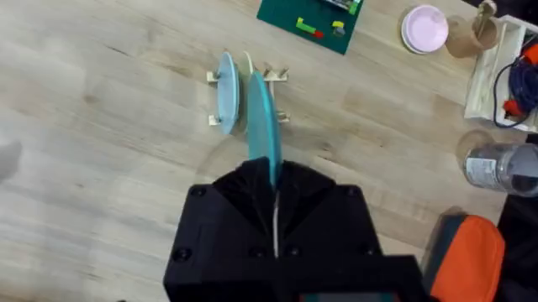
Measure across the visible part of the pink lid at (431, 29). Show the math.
Actual size ≈ 8.6 cm
Endpoints: (400, 29), (448, 29)
Size in the image = 448 − 400 = 48 px
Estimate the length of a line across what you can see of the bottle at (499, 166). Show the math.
Actual size ≈ 8.4 cm
Endpoints: (499, 143), (499, 191)
Size in the image = 191 − 143 = 48 px
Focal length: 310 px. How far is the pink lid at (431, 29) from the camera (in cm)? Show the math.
Distance = focal length × actual size ÷ size in the image = 310 × 8.6 ÷ 48 = 55.5 cm
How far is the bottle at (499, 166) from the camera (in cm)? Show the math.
Distance = focal length × actual size ÷ size in the image = 310 × 8.4 ÷ 48 = 54.2 cm
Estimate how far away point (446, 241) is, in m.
0.540
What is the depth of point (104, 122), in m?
0.465
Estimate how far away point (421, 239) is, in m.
0.561
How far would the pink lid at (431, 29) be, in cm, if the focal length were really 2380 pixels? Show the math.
Distance = focal length × actual size ÷ size in the image = 2380 × 8.6 ÷ 48 = 426.4 cm
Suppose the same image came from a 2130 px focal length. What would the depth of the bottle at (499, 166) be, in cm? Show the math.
Distance = focal length × actual size ÷ size in the image = 2130 × 8.4 ÷ 48 = 372.8 cm
